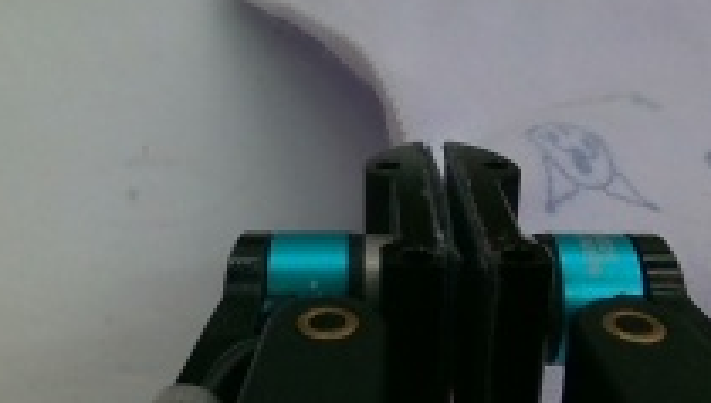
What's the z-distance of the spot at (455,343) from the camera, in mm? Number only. 87
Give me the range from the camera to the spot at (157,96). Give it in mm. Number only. 179
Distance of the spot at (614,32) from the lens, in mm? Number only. 218
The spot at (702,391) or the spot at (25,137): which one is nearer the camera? spot at (702,391)
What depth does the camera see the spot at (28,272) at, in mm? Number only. 149
